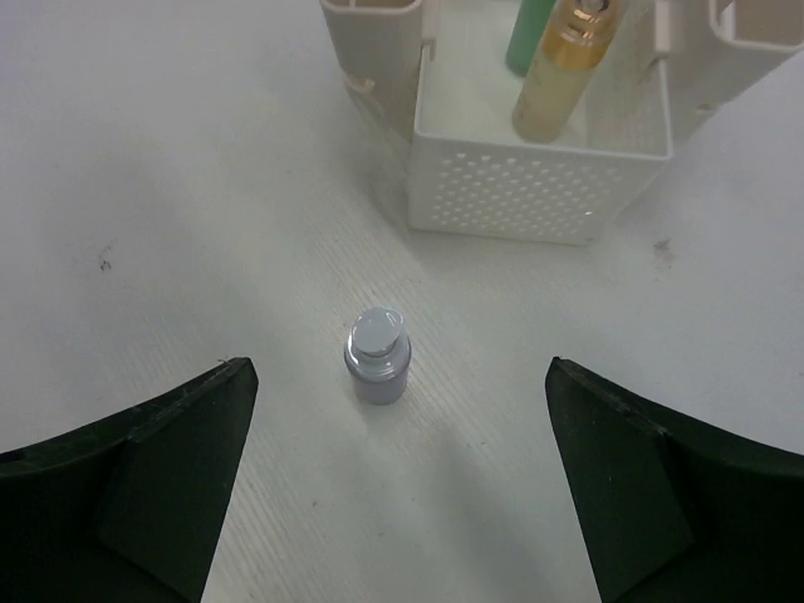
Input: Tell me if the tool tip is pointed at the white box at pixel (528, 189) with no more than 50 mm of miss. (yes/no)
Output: no
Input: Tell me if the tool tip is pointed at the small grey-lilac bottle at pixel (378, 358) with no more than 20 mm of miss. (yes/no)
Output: no
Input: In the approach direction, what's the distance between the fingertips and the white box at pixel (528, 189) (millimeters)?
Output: Roughly 129 mm ahead of the tips.
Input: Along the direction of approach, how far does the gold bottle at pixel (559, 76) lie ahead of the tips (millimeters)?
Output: Roughly 193 mm ahead of the tips.
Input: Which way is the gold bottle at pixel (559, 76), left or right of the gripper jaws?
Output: Easy: right.
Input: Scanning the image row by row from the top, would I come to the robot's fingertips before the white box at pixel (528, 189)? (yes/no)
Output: No.
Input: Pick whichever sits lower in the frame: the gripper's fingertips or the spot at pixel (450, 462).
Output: In the frame, the spot at pixel (450, 462) appears lower than the gripper's fingertips.
